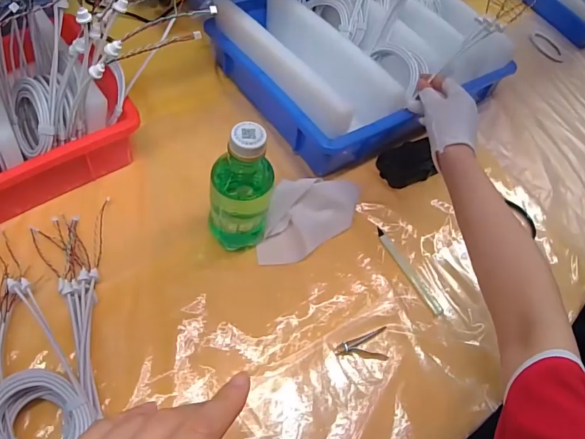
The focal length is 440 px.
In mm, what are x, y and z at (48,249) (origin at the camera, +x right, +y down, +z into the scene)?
(-261, 33, 422)

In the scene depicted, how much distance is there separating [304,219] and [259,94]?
176 millimetres

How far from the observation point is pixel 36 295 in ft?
1.291

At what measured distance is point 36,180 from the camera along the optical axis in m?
0.413

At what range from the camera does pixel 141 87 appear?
22.78 inches

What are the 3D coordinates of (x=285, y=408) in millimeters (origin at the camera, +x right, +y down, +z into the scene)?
(-2, 171, 375)

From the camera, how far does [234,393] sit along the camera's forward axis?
0.624 ft

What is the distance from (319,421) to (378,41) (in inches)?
18.41

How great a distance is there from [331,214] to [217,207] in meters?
0.136

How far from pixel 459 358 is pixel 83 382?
0.372 m

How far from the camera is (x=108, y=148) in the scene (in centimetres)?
45.1

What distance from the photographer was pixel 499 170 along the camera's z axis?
594 mm

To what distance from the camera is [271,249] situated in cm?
46.5

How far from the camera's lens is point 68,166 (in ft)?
1.398

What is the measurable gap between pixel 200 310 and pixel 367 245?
198 millimetres

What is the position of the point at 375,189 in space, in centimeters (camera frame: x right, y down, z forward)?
(10.2, -3.6, 53.5)

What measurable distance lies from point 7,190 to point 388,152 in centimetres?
45.4

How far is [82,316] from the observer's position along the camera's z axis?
14.95 inches
